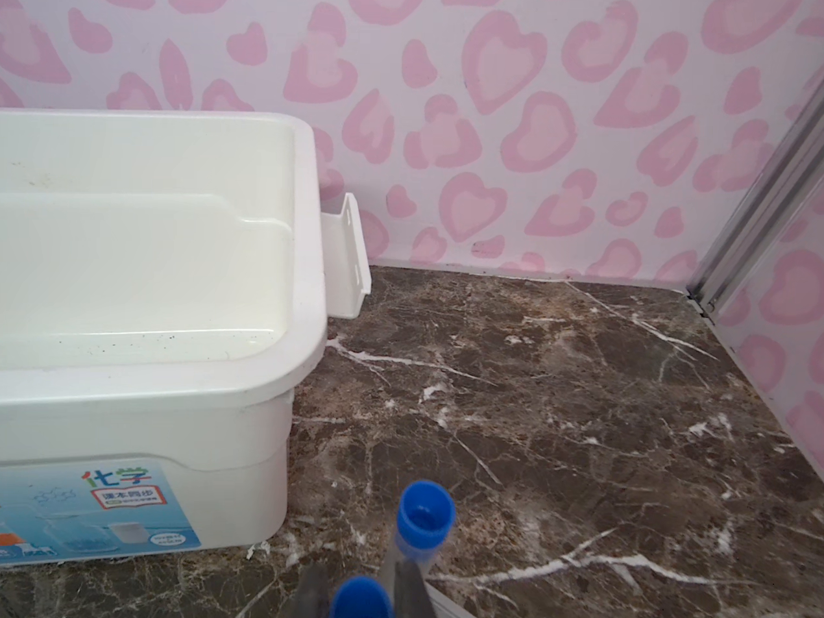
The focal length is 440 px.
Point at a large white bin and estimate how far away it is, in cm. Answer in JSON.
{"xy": [33, 295], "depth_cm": 35.1}
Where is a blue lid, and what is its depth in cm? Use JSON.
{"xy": [362, 613], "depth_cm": 8.7}
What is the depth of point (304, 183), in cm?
23.6
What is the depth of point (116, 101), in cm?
43.3
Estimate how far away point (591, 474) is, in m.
0.32
